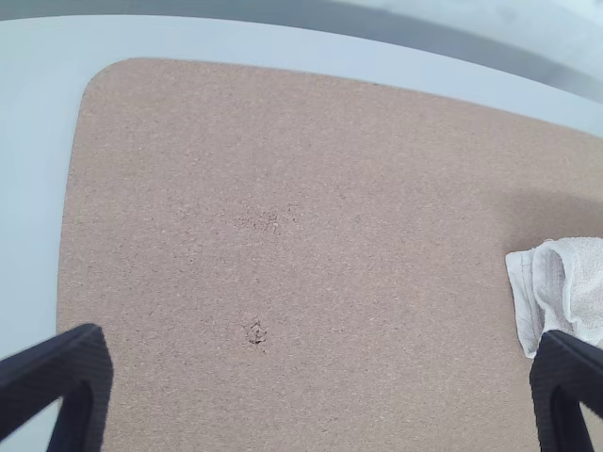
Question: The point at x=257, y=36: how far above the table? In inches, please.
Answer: ~0.0 inches

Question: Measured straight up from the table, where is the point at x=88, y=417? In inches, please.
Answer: ~7.6 inches

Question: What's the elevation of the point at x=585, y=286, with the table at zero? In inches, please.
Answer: ~1.7 inches

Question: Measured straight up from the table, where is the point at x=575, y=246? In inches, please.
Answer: ~2.0 inches

